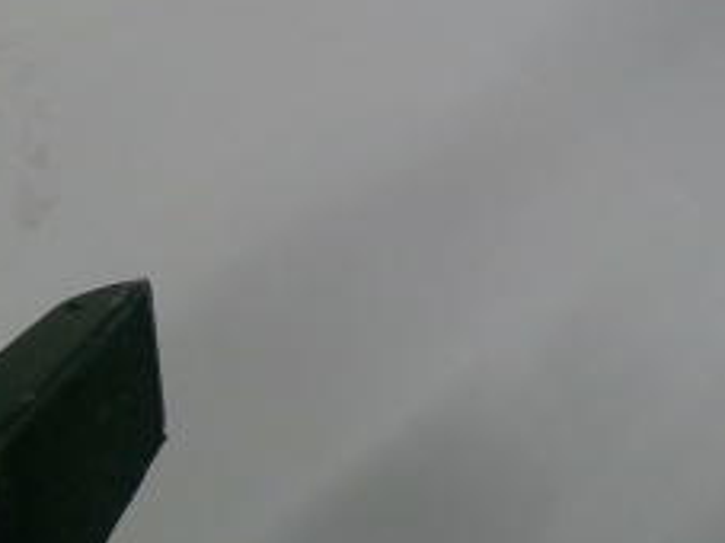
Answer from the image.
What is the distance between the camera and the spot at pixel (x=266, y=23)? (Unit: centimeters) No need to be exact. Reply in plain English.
The estimated depth of the spot at pixel (x=266, y=23) from the camera is 23 centimeters.

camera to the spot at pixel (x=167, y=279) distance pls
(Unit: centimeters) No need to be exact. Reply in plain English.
The camera sees the spot at pixel (x=167, y=279) at a depth of 18 centimeters.

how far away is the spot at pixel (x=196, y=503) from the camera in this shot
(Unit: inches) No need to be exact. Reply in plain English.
The distance between the lens and the spot at pixel (x=196, y=503) is 6 inches.

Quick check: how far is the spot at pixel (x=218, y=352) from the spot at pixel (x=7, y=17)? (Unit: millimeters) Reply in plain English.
The distance separating the spot at pixel (x=218, y=352) and the spot at pixel (x=7, y=17) is roughly 183 millimeters.

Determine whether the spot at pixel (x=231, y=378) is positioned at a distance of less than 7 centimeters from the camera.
no

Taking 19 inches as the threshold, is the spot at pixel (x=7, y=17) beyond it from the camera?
no

